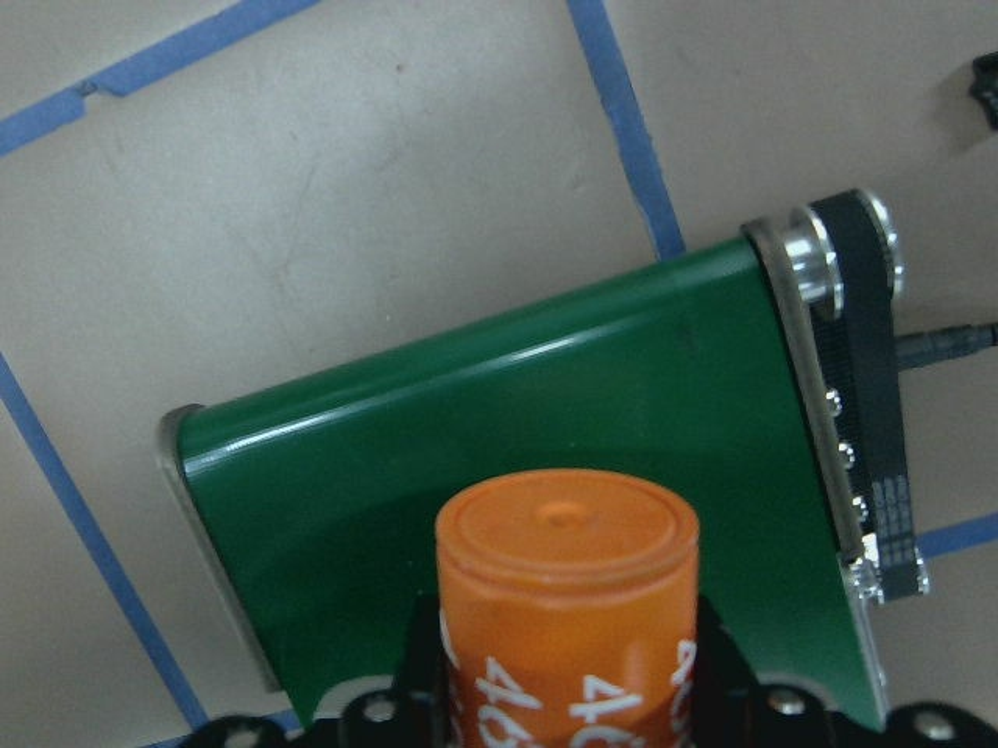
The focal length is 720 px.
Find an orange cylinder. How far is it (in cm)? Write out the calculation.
Position in the image: (566, 568)
Edges: (442, 608), (694, 608)
Apparent span = 694 - 442 = 252 px
Real span: about 4.5 cm
Distance from the camera = focal length * real span / apparent span = 720 * 4.5 / 252 = 12.9 cm
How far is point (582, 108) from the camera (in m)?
0.21
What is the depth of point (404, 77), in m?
0.22
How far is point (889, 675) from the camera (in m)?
0.26
